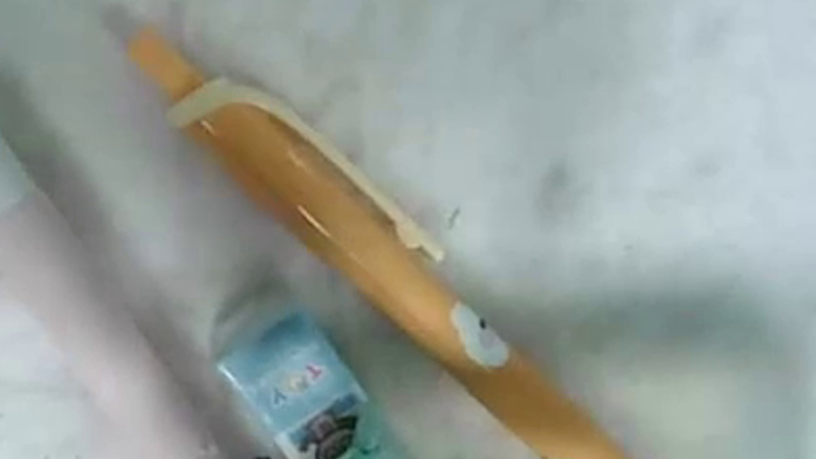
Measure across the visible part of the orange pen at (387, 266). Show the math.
Actual size ≈ 1.5 cm
Edges: (363, 294), (422, 229)
Apparent size = √((422 - 363)² + (294 - 229)²) = 88 px
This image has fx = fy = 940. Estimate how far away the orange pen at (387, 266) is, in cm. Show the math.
Depth = focal length × actual size / apparent size = 940 × 1.5 / 88 = 16.0 cm
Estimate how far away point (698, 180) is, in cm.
17.7
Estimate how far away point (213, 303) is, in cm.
16.1
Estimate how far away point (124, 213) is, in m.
0.15
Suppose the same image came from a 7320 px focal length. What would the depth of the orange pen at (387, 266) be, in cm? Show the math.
Depth = focal length × actual size / apparent size = 7320 × 1.5 / 88 = 124.8 cm
